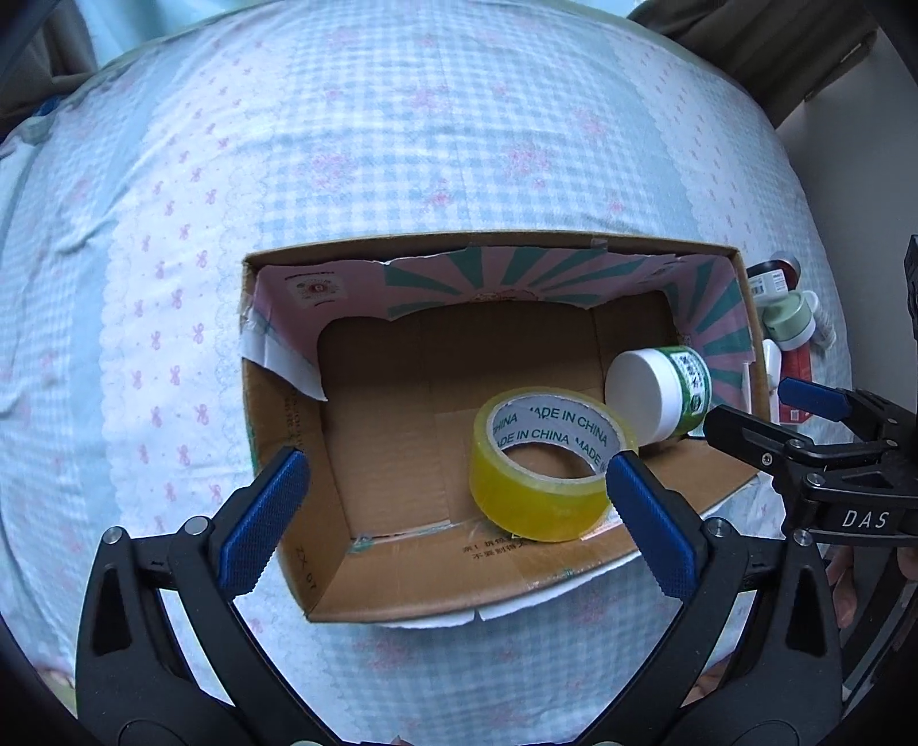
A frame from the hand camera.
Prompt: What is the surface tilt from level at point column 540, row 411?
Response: 37°.

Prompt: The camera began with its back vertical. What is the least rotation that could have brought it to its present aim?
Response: 80°.

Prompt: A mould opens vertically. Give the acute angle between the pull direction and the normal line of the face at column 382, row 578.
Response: 86°.

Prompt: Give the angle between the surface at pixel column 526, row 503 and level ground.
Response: 45°.

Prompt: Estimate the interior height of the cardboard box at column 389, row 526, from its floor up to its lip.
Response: 0.09 metres.

